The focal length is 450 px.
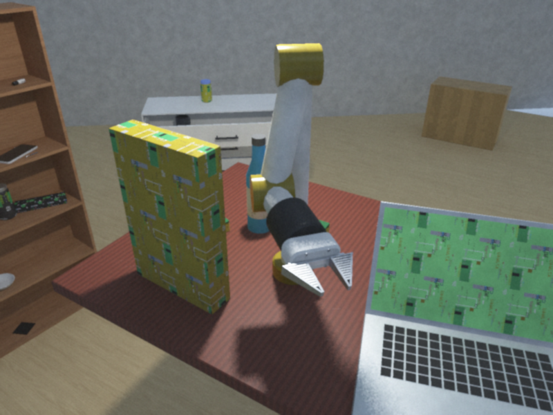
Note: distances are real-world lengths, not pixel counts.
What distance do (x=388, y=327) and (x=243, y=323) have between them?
0.257 metres

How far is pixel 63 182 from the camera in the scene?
1968 mm

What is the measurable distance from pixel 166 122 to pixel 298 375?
6.924ft

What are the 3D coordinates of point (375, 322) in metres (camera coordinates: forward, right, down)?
(0.793, 0.176, 0.204)

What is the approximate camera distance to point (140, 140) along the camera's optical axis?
72.1 cm

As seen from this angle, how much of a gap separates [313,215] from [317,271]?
0.296 meters

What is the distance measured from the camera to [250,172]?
98.3cm

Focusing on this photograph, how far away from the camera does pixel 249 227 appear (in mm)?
1056

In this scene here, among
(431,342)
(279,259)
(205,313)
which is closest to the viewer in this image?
(431,342)

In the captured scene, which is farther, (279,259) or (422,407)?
(279,259)

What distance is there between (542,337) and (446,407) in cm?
23.2

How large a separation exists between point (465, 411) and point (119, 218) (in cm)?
248.9

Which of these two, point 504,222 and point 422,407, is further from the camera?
point 504,222

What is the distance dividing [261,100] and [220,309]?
1.962m

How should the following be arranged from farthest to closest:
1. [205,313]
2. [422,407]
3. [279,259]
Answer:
[279,259], [205,313], [422,407]

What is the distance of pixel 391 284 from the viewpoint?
802 millimetres

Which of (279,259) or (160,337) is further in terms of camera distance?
(279,259)

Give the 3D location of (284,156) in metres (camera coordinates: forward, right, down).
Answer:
(0.726, 0.013, -0.082)

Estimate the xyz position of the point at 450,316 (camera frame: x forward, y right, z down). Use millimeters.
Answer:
(780, 303, 190)

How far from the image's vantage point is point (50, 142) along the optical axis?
72.12 inches

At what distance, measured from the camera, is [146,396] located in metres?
1.713

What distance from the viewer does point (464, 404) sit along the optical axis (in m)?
0.655

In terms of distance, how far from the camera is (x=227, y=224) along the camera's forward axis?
1044 millimetres
